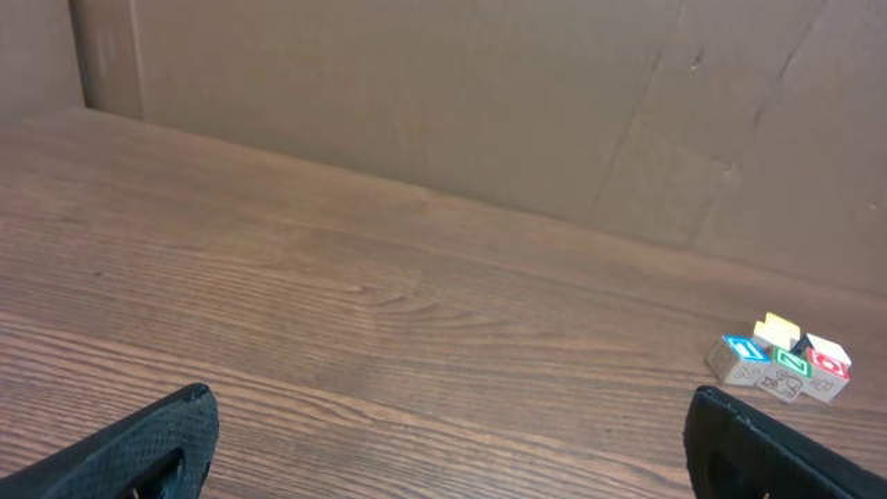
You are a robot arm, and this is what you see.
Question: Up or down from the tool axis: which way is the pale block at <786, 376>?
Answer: In the end effector's frame, pointing straight at the pale block at <786, 376> requires the gripper to move down.

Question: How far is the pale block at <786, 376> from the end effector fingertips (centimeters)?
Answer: The gap between the jaw tips and the pale block at <786, 376> is about 41.7 centimetres.

